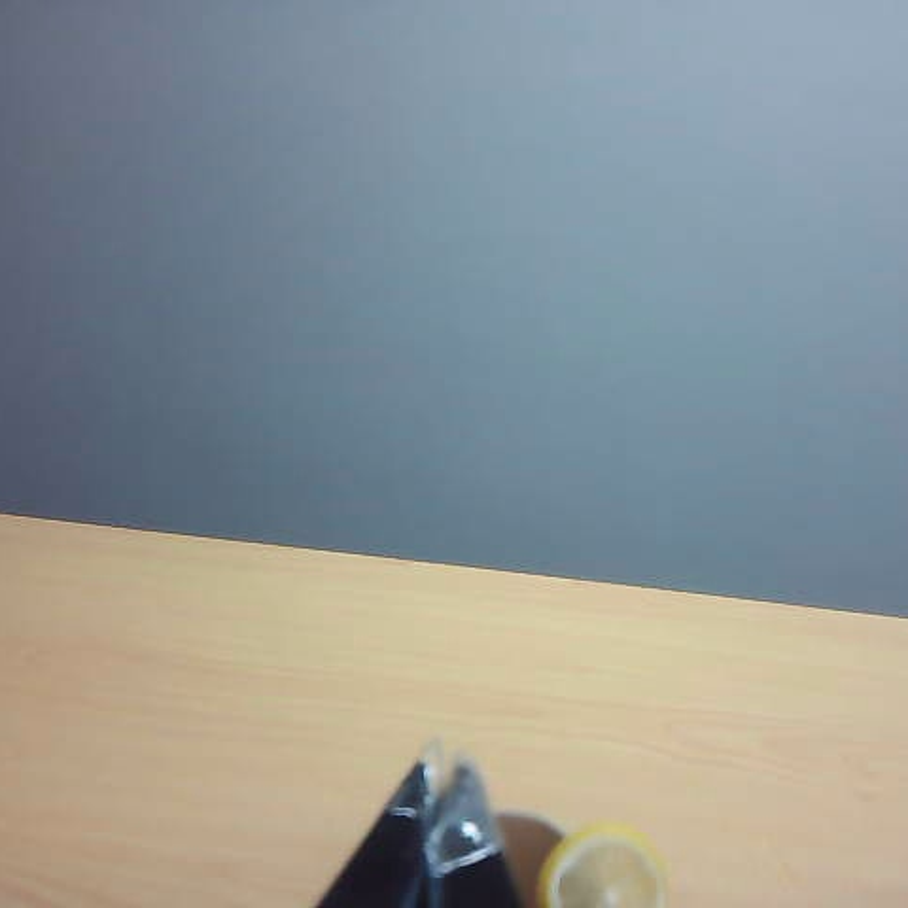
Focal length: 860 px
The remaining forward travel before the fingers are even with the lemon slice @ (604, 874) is 15.1 cm.
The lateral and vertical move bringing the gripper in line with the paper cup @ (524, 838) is 0.9 cm right and 24.6 cm down.
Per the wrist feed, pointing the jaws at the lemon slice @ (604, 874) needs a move down.
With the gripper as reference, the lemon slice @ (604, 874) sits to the right.
